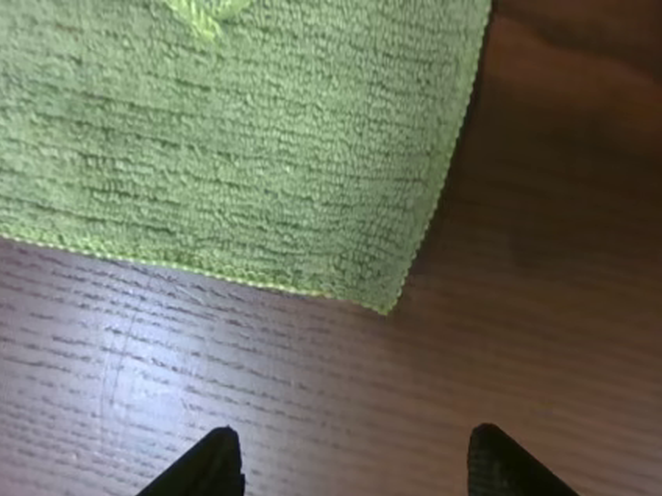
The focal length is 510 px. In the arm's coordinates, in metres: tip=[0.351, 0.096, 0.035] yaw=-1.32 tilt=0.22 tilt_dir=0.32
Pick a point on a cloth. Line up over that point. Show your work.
Cloth: pixel (219, 145)
Going straight down, the gripper lands at: (351, 369)
Offset right in the image ≈ -0.033 m
Offset up in the image ≈ 0.059 m
Image right, in the arm's axes = (cos(yaw), sin(yaw)) = (cos(-1.32), sin(-1.32)) = (0.248, -0.969)
Image up, in the arm's axes = (-sin(yaw), cos(yaw)) = (0.969, 0.248)
Move = offset right × image right + offset up × image up = -0.033 × (0.248, -0.969) + 0.059 × (0.969, 0.248) = (0.049, 0.047) m
Goal = tip + move = (0.351, 0.096) + (0.049, 0.047) = (0.400, 0.143) m
Length of the move = √(0.049² + 0.047²) = 0.068 m
Lined up to begin with (within 0.02 m)? 0.068 ≥ 0.02, so no
